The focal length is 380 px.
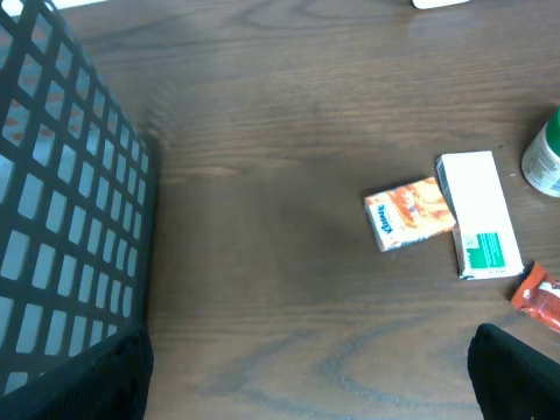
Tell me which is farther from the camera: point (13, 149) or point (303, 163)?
point (303, 163)

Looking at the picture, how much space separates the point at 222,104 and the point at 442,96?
0.268 m

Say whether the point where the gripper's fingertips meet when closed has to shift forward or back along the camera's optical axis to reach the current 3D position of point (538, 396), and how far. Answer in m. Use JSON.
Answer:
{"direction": "back", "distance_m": 0.031}

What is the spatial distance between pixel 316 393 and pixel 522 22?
495 millimetres

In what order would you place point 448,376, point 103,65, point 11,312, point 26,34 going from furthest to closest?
1. point 103,65
2. point 448,376
3. point 26,34
4. point 11,312

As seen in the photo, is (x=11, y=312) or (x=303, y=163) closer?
(x=11, y=312)

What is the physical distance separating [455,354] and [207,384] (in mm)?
227

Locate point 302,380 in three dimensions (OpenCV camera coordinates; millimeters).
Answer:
(21, 154, 339)

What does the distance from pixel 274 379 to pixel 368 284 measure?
12.3 centimetres

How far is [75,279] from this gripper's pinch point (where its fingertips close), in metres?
0.229

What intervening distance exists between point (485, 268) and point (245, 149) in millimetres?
285

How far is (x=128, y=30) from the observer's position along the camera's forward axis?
0.575 meters

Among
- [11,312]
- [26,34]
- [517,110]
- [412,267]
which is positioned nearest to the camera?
[11,312]

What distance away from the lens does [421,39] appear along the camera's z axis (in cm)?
46.7

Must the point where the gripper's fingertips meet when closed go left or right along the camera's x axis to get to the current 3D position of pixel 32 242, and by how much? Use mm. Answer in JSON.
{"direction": "left", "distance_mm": 150}

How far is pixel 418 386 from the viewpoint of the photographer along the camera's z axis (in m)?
0.318

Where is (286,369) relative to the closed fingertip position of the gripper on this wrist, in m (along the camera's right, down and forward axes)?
(0.000, 0.112, 0.251)

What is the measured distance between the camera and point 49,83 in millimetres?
258

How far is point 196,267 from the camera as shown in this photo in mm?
403

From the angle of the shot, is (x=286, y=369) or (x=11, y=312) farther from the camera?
(x=286, y=369)

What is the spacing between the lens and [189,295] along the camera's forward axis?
1.287 feet

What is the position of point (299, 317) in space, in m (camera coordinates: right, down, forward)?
(0.019, 0.103, 0.361)

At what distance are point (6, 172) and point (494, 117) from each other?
17.27 inches

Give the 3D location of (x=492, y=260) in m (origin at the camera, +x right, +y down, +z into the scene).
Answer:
(0.192, 0.046, 0.326)

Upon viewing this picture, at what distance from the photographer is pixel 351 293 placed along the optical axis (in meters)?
0.361

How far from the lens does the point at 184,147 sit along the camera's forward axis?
469 mm

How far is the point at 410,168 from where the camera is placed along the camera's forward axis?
0.399 m
